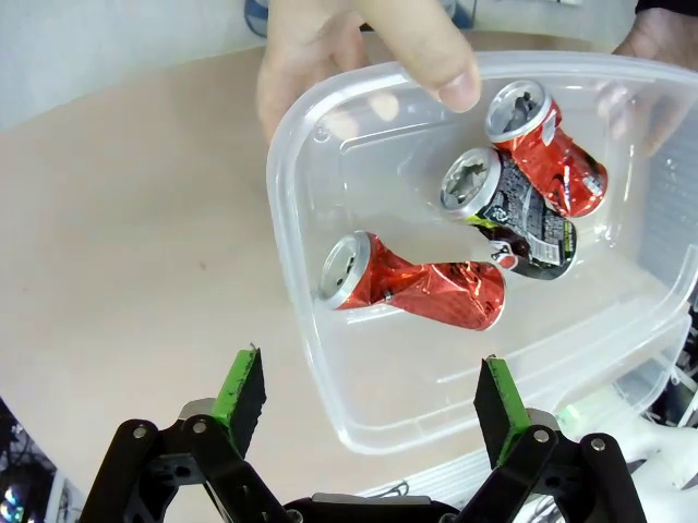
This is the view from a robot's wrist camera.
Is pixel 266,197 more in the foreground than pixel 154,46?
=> yes
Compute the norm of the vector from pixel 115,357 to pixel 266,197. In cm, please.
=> 22.8 cm
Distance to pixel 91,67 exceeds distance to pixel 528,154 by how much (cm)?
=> 55.1 cm
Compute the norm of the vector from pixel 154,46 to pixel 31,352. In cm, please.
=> 82.4 cm
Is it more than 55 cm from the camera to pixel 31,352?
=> no
